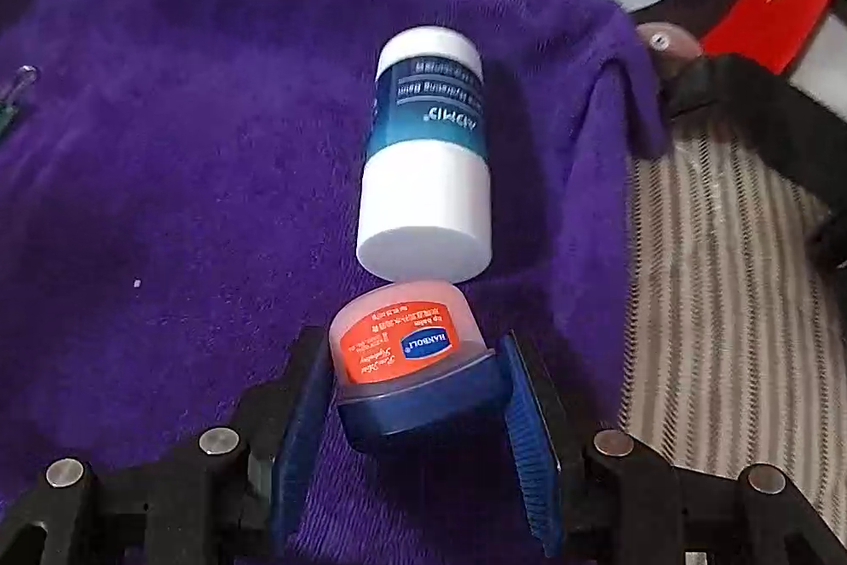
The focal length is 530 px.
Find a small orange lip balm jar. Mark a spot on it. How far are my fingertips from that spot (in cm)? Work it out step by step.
Where the fingertips would meet: at (421, 353), depth ≈ 12.9 cm
Small orange lip balm jar: at (417, 366), depth ≈ 10.5 cm
Forward = object depth - fingertip depth = 10.5 - 12.9 = -2.4 cm
Right of the fingertips ≈ -0.1 cm
Down from the fingertips ≈ -0.4 cm
Total distance = sqrt(forward^2 + right^2 + down^2) = sqrt((-2.4)^2 + (-0.1)^2 + (-0.4)^2) = 2.4 cm
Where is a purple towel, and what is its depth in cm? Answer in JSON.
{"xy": [86, 289], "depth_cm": 15.0}
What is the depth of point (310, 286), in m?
0.153
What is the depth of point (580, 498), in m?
0.066
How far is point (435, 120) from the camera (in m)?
0.142
